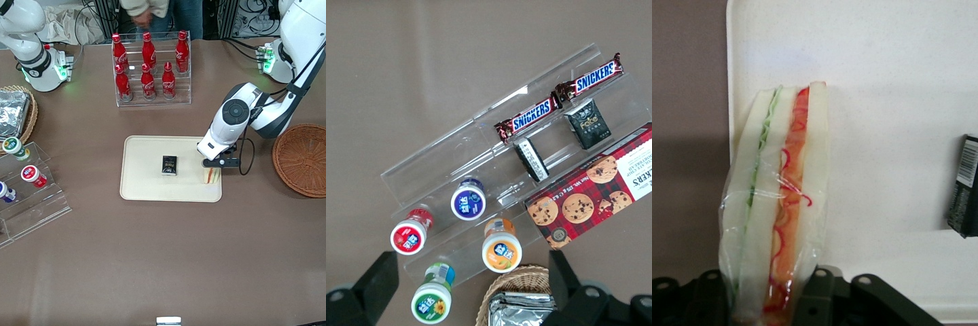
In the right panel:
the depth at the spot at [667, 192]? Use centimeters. Around 19.7 cm.
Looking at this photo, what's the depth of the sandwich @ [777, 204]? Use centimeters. Around 11.4 cm.
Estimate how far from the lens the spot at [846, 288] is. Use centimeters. Around 11.3 cm.
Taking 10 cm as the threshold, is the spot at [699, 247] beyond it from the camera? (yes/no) Yes.
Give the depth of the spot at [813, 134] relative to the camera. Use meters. Around 0.144 m.
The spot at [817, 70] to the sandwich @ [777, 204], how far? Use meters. Around 0.108 m.
